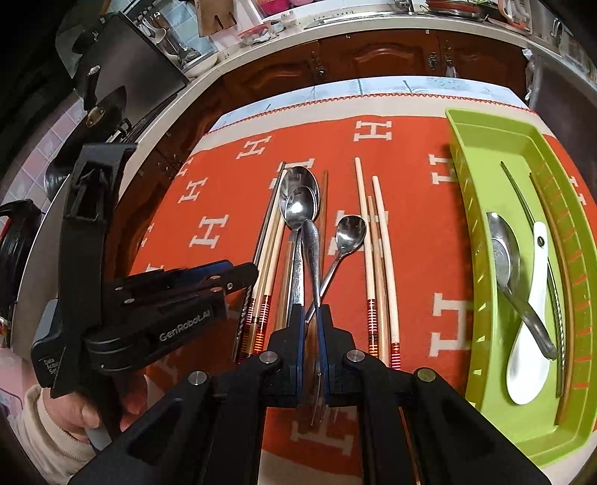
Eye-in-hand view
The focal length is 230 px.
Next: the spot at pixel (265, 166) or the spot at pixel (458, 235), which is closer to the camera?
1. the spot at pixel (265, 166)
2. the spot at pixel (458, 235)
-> 2
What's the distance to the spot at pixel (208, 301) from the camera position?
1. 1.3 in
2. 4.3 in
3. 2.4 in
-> 2
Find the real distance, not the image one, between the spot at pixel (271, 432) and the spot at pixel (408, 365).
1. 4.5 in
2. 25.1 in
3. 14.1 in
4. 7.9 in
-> 1
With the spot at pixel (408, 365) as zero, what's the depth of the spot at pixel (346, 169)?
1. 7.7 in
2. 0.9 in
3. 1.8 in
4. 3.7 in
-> 4
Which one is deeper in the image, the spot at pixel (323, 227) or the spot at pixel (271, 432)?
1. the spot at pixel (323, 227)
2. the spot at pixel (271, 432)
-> 1
